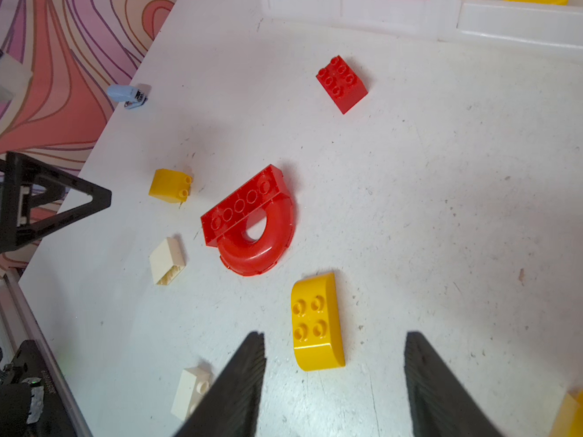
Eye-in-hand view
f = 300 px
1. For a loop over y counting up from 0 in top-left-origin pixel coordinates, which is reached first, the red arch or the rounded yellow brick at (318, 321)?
The red arch.
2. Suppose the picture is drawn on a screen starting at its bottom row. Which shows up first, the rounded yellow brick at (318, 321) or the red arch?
The rounded yellow brick.
